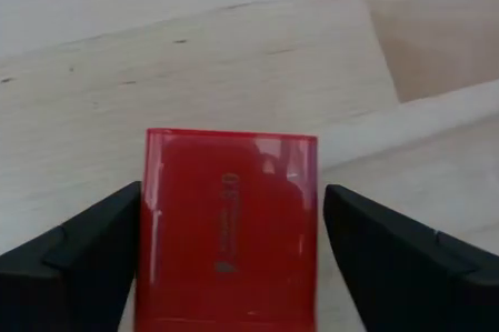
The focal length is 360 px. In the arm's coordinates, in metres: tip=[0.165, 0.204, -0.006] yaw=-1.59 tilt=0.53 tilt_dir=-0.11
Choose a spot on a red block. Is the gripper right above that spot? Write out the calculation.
Red block: pixel (228, 261)
Going straight down, the gripper lands at: (234, 198)
Gap right in the image ~ -0.005 m
Gap up in the image ~ -0.015 m
Image right, in the arm's axes = (cos(yaw), sin(yaw)) = (cos(-1.59), sin(-1.59)) = (-0.019, -1.000)
Image up, in the arm's axes = (-sin(yaw), cos(yaw)) = (1.000, -0.019)
Move = gap right * image right + gap up * image up = -0.005 * (-0.019, -1.000) + (-0.015) * (1.000, -0.019) = (-0.015, 0.005) m
Target = tip + move = (0.165, 0.204) + (-0.015, 0.005) = (0.150, 0.209) m
Distance to move = sqrt((-0.015)**2 + 0.005**2) = 0.016 m
Lined up (within 0.02 m)? 0.016 < 0.02, so yes
